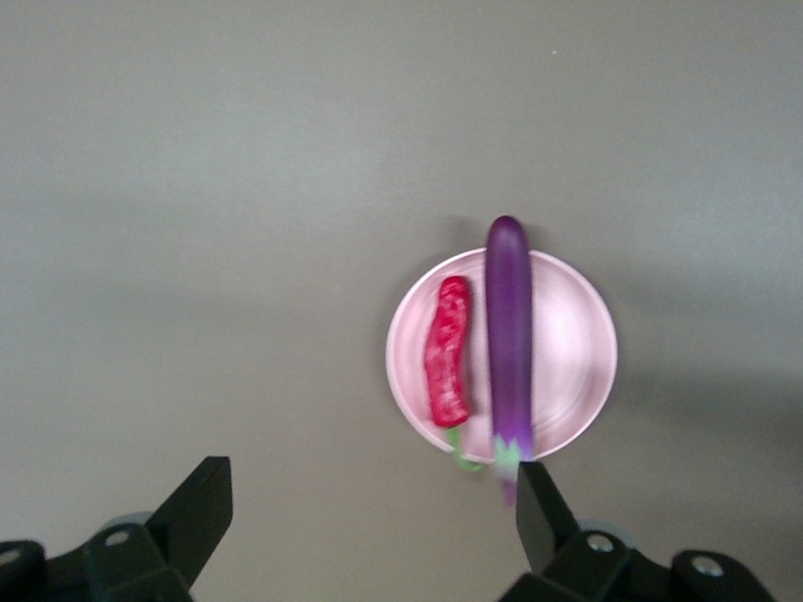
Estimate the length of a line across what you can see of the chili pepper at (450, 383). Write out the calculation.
Physical size ~ 16.6 cm
Endpoints: (444, 282), (455, 458)
Apparent size = sqrt((455 - 444)**2 + (458 - 282)**2) = 176 px
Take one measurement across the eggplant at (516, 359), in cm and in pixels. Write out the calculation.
Physical size ~ 3.3 cm
Endpoints: (490, 361), (531, 359)
Apparent size = sqrt((531 - 490)**2 + (361 - 359)**2) = 41 px
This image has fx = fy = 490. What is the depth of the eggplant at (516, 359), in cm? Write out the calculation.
Depth = focal length * physical size / apparent size = 490 * 3.3 / 41 = 39.4 cm
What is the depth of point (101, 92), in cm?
45.7
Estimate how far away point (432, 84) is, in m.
0.418
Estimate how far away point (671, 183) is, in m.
0.407
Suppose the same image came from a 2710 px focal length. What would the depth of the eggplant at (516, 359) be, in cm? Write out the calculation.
Depth = focal length * physical size / apparent size = 2710 * 3.3 / 41 = 218.1 cm
